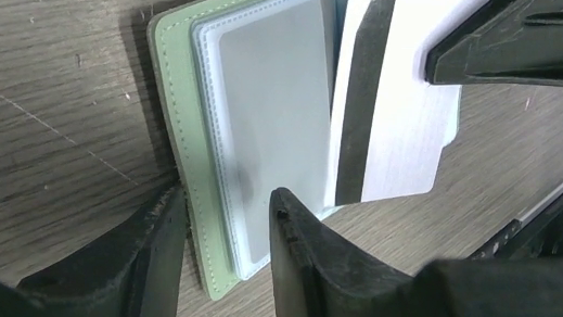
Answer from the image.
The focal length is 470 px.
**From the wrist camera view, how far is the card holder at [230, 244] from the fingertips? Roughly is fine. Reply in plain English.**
The gap from the gripper tips to the card holder at [230, 244] is around 2 centimetres.

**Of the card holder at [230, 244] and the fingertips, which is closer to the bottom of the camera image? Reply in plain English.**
The card holder at [230, 244] is nearer the bottom of the camera image than the fingertips.

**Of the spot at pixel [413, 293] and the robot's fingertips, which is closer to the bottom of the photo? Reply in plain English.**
The spot at pixel [413, 293] is closer to the bottom edge than the robot's fingertips.

